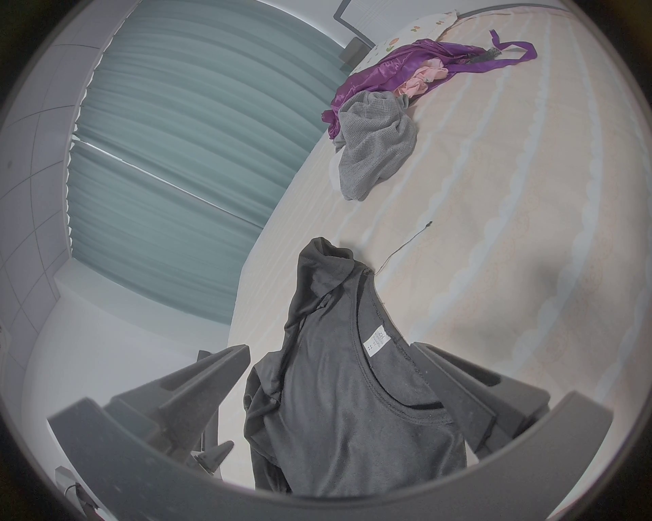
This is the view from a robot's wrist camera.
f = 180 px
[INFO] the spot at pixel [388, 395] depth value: 13.8cm
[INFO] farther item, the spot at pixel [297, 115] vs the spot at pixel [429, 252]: The spot at pixel [297, 115]
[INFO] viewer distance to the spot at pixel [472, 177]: 14.7cm
